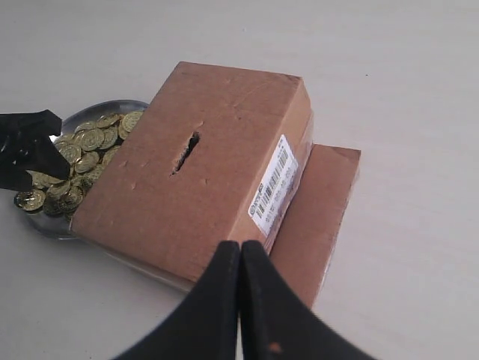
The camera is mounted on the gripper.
If the silver-grey plate at (55, 228) were shoved to the left across the picture, would it head toward the edge or the middle? Answer: the edge
Suppose another picture is butted against this photo's right edge. Is the gold coin at (92, 139) nearer that shared border than the opposite edge? Answer: no
To centre the brown cardboard box at (160, 208) in the photo, should the brown cardboard box at (160, 208) be slid right or left, as seen from the camera? Answer: right
Which half of the photo could you skip when looking for the part of the silver-grey plate at (55, 228), left or right? Answer: right
